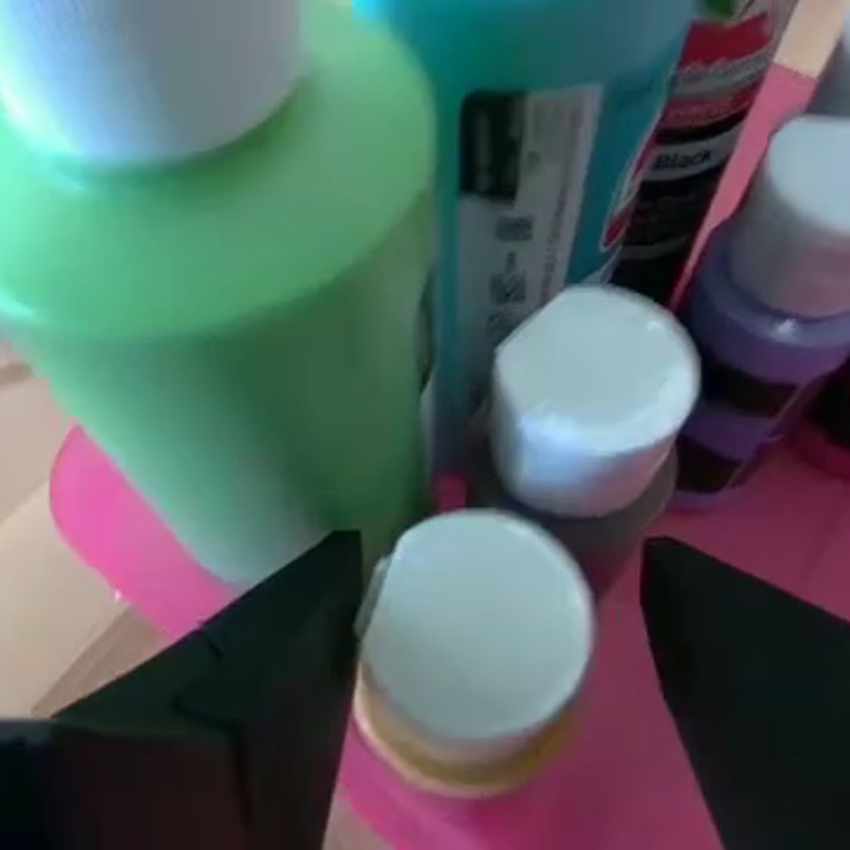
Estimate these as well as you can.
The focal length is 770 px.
<question>If the arm picks up the green bottle at x=204, y=282 and sets it down on the teal bottle at x=558, y=131, is its sideways motion in the image leftward?</question>
<answer>No.</answer>
<question>In a y-up frame laid over the photo, is the y component of the offset vector from the green bottle at x=204, y=282 toward the white cap at x=473, y=636 positive or negative?</question>
<answer>Negative.</answer>
<question>If the photo were rotated 90 degrees clockwise, would the green bottle at x=204, y=282 appear above or below the teal bottle at x=558, y=131?</question>
<answer>Above.</answer>
<question>With scissors working up from the picture's bottom, which of the teal bottle at x=558, y=131 or the white cap at x=473, y=636 do they reach first?</question>
<answer>The white cap.</answer>
